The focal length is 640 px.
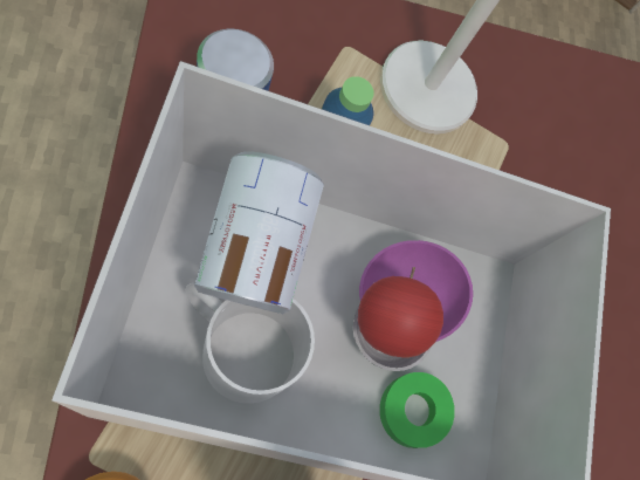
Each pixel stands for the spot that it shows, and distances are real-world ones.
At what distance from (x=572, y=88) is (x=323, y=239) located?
399mm

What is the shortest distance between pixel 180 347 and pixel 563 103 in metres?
0.55

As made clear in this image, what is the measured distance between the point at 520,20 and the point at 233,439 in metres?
1.82

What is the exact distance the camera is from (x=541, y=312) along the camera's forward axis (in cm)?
60.2

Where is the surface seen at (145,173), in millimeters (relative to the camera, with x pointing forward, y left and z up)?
(470, 124, 47)

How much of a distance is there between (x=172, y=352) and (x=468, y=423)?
0.30 metres

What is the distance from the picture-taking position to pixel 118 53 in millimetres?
1600

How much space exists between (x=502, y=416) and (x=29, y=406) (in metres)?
1.04

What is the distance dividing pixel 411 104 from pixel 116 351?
0.40 meters

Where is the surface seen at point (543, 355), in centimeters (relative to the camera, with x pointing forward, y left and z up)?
(57.4, -20.8, -10.7)

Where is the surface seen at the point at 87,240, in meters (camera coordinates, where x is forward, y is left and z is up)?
(1.442, 0.505, -0.002)

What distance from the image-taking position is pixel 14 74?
1.53 meters

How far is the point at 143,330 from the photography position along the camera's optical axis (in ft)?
1.95

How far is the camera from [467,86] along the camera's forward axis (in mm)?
744

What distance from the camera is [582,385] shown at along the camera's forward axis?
498 millimetres

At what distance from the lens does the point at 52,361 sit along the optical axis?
135.0 cm

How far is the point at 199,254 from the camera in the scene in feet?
2.06

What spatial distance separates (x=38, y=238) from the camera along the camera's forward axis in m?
1.42
